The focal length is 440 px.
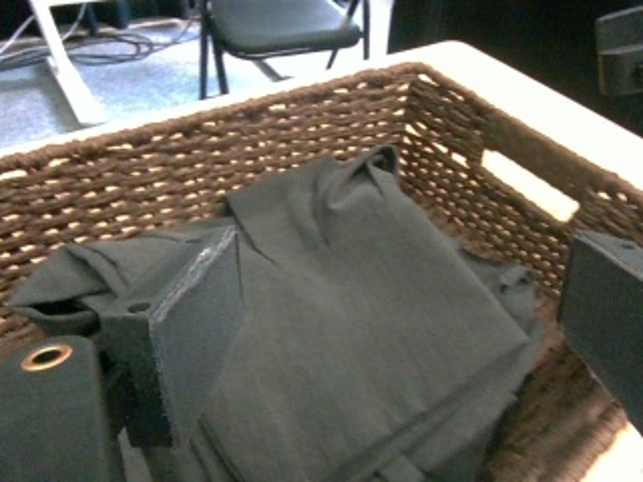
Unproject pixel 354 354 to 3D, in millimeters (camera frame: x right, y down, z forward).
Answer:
(20, 66, 252)

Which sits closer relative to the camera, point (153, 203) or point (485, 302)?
point (485, 302)

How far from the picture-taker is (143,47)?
76.41 inches

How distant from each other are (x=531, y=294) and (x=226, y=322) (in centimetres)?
24.2

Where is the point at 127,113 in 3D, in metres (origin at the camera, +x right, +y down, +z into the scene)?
(-0.676, -0.448, 1.596)

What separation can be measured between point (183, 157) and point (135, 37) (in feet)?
6.635

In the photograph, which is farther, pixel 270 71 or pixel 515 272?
pixel 270 71

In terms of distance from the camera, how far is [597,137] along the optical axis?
51.2 cm

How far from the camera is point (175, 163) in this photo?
0.282 metres

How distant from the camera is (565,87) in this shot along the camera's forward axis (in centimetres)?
134.0

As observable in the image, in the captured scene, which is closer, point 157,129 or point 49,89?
point 157,129

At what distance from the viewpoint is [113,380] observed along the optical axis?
65mm

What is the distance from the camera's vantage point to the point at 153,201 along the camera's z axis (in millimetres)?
293

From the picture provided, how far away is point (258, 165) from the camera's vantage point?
32.3 cm

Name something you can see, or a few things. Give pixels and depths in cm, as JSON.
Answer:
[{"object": "basket", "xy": [238, 111], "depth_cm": 28.3}, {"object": "cloth", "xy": [358, 292], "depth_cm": 27.7}]

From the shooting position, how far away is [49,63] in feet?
5.770

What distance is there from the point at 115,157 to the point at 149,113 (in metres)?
1.490

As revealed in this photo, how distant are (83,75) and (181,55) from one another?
391 millimetres
